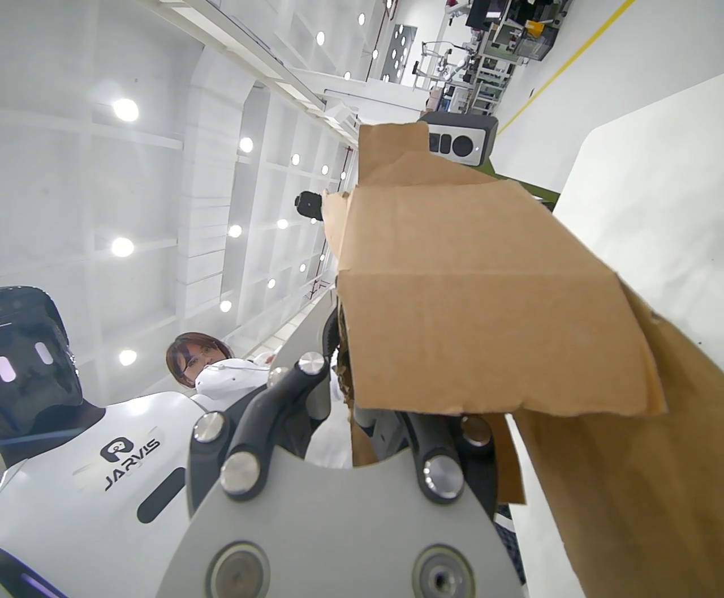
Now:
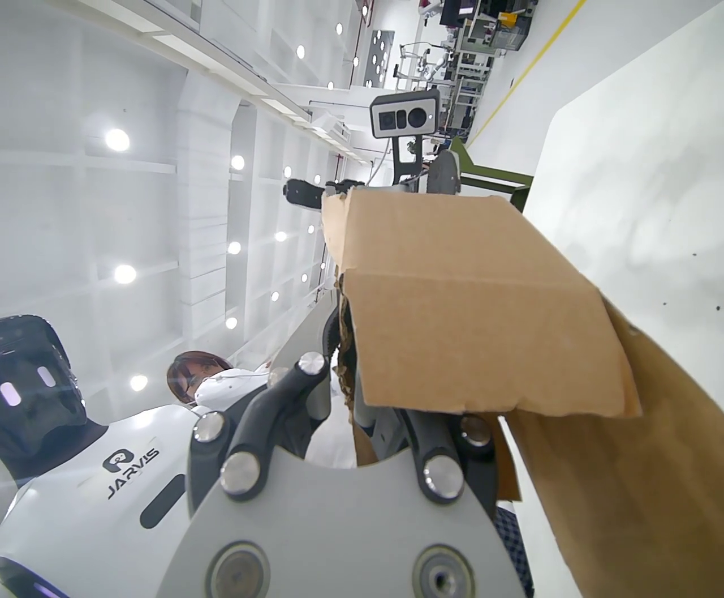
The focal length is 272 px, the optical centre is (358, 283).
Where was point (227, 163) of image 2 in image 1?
[235, 145]
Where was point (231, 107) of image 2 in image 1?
[244, 87]
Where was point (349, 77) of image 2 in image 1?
[367, 69]
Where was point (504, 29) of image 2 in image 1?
[530, 37]
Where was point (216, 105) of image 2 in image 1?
[229, 83]
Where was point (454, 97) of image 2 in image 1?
[471, 101]
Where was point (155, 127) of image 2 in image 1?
[166, 100]
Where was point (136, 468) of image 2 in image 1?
[136, 459]
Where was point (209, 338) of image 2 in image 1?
[202, 319]
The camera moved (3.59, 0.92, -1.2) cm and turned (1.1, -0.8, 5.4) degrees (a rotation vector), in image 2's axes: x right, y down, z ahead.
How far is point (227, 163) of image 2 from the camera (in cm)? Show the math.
Match in image 1: (235, 145)
Lens distortion: small
With the camera's turn undone = (235, 145) rotated by (-1.1, 0.8, -5.4) degrees = (229, 164)
Shift in x = 229 − 227 = 2 px, too small to triangulate
Depth ≈ 416.2 cm
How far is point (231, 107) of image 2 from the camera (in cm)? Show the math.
Match in image 1: (244, 87)
Lens distortion: too large to triangulate
Depth ≈ 389.5 cm
